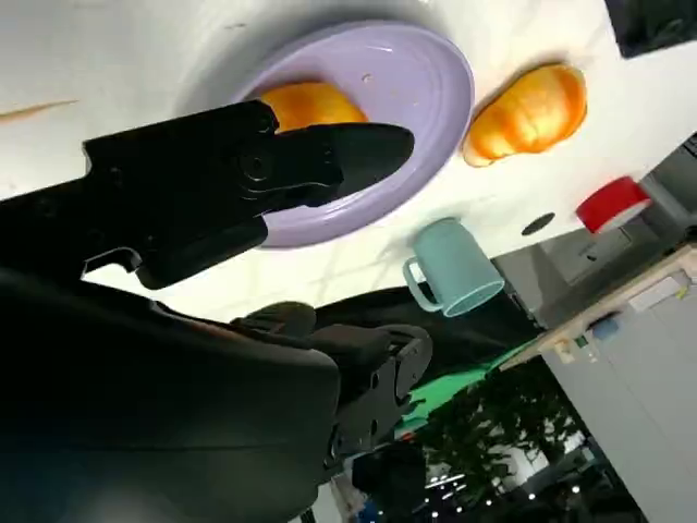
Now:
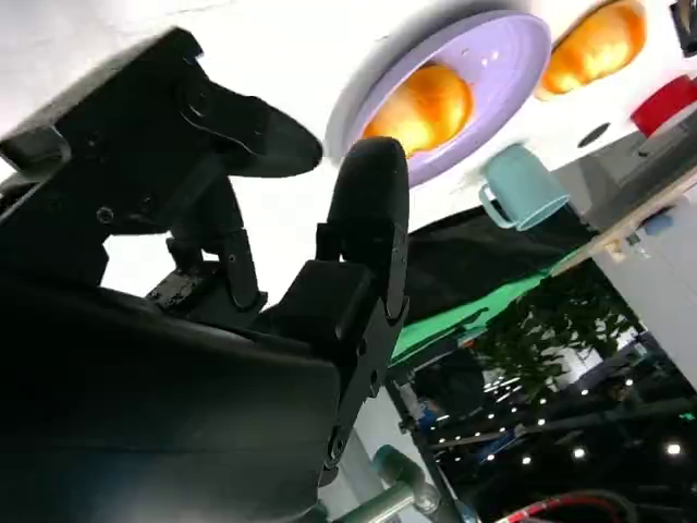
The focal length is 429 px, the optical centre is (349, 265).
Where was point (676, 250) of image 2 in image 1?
[622, 356]
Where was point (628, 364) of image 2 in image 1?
[576, 469]
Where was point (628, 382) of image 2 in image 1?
[575, 490]
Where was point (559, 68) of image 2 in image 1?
[489, 126]
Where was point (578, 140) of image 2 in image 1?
[522, 226]
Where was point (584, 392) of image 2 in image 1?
[531, 497]
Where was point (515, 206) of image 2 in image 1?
[442, 287]
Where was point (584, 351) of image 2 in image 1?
[532, 452]
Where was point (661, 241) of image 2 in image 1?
[608, 346]
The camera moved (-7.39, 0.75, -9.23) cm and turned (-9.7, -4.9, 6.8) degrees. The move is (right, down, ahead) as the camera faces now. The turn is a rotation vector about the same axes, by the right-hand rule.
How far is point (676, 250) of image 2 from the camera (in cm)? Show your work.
Same point in image 1: (622, 356)
Lens distortion: small
With the camera's turn undone = (622, 356) rotated by (9.7, 4.9, -6.8) degrees = (677, 249)
Shift in x = 677 - 676 = 1 px, too small to triangulate
Depth by eye ~ 203.7 cm
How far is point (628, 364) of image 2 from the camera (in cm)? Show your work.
Same point in image 1: (576, 469)
Lens distortion: small
With the camera's turn undone = (576, 469) rotated by (9.7, 4.9, -6.8) degrees = (629, 364)
Shift in x = 629 - 628 = 1 px, too small to triangulate
Depth by eye ~ 457.0 cm
